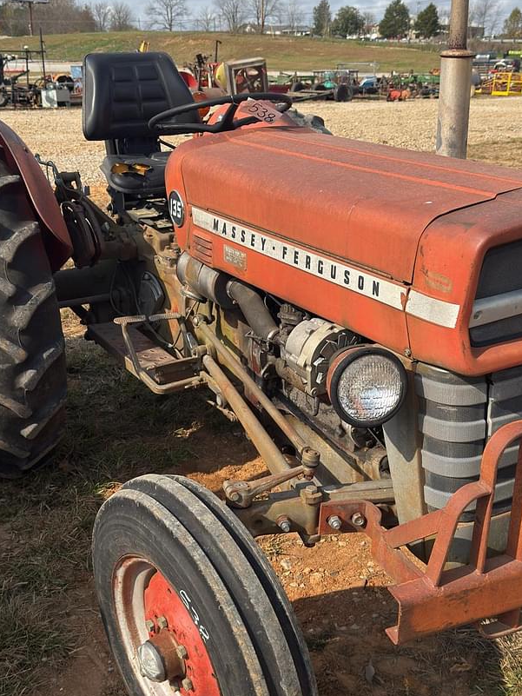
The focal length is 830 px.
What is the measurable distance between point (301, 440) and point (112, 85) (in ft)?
9.54

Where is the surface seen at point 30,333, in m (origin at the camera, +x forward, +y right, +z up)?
(3.03, -0.82, 0.05)

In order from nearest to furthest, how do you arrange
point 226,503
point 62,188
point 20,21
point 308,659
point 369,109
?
point 308,659 → point 226,503 → point 62,188 → point 369,109 → point 20,21

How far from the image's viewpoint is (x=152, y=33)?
6817 cm

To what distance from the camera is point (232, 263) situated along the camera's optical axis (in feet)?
9.12

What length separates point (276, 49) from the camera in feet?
182

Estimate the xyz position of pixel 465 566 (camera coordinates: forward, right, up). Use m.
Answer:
(1.93, 0.48, -0.51)

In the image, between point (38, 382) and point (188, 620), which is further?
point (38, 382)

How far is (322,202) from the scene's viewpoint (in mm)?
2262

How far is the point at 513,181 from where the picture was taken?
7.14 feet

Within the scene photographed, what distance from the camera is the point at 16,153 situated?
11.0 feet

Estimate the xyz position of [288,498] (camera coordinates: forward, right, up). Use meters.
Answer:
(2.21, 0.08, -0.40)

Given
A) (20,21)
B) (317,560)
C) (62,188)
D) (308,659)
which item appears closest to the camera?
(308,659)

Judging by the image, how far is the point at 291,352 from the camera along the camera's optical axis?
2.37 meters

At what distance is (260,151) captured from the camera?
9.45 ft

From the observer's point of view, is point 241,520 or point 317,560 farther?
point 317,560

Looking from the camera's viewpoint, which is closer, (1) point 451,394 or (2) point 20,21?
(1) point 451,394

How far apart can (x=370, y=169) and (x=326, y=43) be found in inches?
2491

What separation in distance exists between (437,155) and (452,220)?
90 centimetres

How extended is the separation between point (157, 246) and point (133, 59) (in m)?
1.67

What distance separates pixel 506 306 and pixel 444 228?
0.23 m

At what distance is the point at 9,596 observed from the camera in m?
2.86

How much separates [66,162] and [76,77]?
1653 cm
